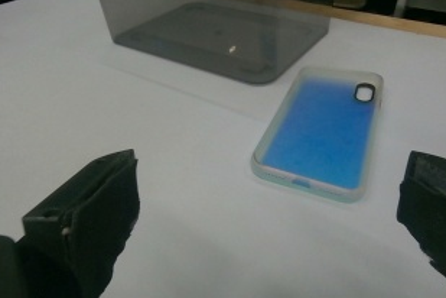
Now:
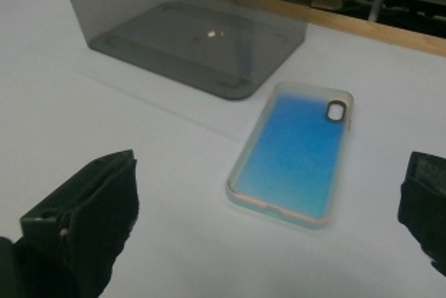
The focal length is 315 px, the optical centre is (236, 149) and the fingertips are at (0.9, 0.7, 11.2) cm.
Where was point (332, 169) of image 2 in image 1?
[364, 145]
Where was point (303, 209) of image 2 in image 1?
[335, 182]
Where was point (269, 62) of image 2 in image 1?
[293, 51]
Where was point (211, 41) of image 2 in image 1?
[234, 34]
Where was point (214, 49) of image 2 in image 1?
[237, 41]
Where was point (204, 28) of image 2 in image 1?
[227, 23]
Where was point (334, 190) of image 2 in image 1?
[367, 164]
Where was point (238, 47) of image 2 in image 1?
[262, 38]
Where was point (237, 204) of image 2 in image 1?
[262, 178]
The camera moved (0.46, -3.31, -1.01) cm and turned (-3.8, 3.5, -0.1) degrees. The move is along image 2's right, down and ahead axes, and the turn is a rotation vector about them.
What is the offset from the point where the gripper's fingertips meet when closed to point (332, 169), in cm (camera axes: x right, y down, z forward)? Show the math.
Match in image 1: (364, 145)
Lens distortion: small
Without the rotation = (364, 145) rotated by (3.8, -3.5, 0.1) degrees = (342, 125)
Shift in y = 125 - 169 = -44 px
Pixels from centre = 125 - 149 = -24 px
Depth = (focal length × move down - pixels from centre × move ahead) / shift = (315 × (-3.31) - (-24) × (-1.01)) / (-44) = (-1042.65 - 24.24) / (-44) = -1066.89 / (-44) = 24.2 cm
Right of the camera = (x - centre x) × depth / focal length = (332 - 236) × 24.2 / 315 = 7.4 cm
Down from the camera = (y - centre y) × depth / focal length = (169 - 149) × 24.2 / 315 = 1.5 cm
From the fingertips = (right, down, depth) - fingertips = (7.4, 1.5, 24.2) - (0.9, 0.7, 11.2) = (6.5, 0.8, 13.0) cm
Between the fingers? no
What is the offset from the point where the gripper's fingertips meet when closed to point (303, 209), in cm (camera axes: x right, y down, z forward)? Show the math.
Match in image 1: (335, 182)
Lens distortion: small
Without the rotation = (335, 182) rotated by (3.8, -3.5, 0.1) degrees = (314, 161)
Shift in y = 161 - 209 = -48 px
Pixels from centre = 161 - 149 = 12 px
Depth = (focal length × move down - pixels from centre × move ahead) / shift = (315 × (-3.31) - 12 × (-1.01)) / (-48) = (-1042.65 - (-12.12)) / (-48) = -1030.53 / (-48) = 21.5 cm
Right of the camera = (x - centre x) × depth / focal length = (303 - 236) × 21.5 / 315 = 4.6 cm
Down from the camera = (y - centre y) × depth / focal length = (209 - 149) × 21.5 / 315 = 4.1 cm
From the fingertips = (right, down, depth) - fingertips = (4.6, 4.1, 21.5) - (0.9, 0.7, 11.2) = (3.7, 3.4, 10.3) cm
Between the fingers? no
